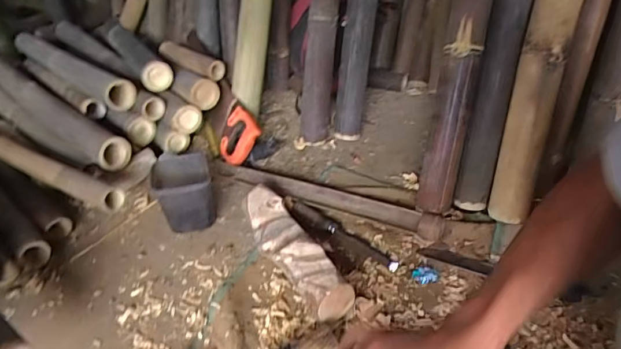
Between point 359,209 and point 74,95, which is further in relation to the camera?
point 74,95

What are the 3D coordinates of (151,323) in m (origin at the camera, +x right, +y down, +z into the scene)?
(-0.265, 0.248, 0.713)

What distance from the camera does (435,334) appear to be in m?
0.38

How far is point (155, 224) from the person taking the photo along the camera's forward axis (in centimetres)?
89.5

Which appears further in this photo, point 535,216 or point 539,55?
point 539,55

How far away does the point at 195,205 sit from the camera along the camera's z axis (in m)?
0.80

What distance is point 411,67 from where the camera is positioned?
1213mm

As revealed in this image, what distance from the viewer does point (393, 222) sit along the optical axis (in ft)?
2.69

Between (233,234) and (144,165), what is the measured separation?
0.32 metres

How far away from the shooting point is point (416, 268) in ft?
2.43

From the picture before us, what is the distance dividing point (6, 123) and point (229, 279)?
2.987ft

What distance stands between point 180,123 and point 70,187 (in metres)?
0.28

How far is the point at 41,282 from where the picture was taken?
792mm

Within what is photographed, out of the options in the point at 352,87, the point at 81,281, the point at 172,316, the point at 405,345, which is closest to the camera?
the point at 405,345

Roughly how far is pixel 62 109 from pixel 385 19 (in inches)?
33.96

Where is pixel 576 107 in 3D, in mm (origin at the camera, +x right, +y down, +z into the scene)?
(469, -118, 757)

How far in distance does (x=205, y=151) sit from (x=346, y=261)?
0.53m

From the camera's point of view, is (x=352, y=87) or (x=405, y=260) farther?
(x=352, y=87)

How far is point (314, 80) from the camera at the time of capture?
3.207ft

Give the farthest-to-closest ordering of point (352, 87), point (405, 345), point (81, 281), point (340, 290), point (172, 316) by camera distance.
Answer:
point (352, 87), point (81, 281), point (172, 316), point (340, 290), point (405, 345)

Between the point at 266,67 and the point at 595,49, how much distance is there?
78.5cm

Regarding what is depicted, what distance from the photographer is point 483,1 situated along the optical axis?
70.7 cm

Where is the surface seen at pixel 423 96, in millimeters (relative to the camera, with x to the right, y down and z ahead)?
(314, -216, 1189)
